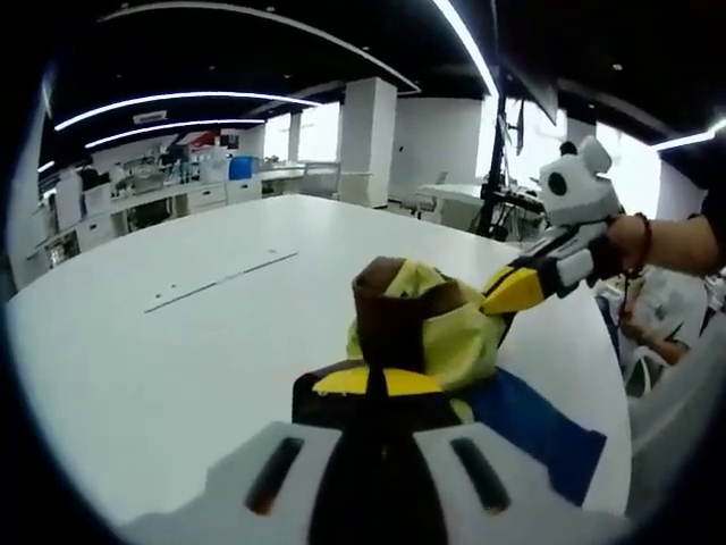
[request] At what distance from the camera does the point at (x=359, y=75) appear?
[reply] 3.55 m
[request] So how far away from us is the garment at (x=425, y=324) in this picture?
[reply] 0.13 m
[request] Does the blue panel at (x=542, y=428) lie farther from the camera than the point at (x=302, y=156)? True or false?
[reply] False
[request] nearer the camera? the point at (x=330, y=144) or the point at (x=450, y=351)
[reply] The point at (x=450, y=351)
